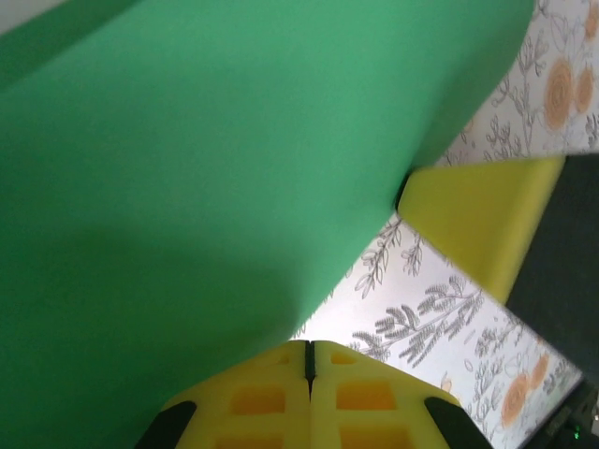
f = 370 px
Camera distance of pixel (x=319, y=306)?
12.0 centimetres
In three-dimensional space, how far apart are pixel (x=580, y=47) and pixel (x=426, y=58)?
18.4 centimetres
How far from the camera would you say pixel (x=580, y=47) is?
21.3 centimetres
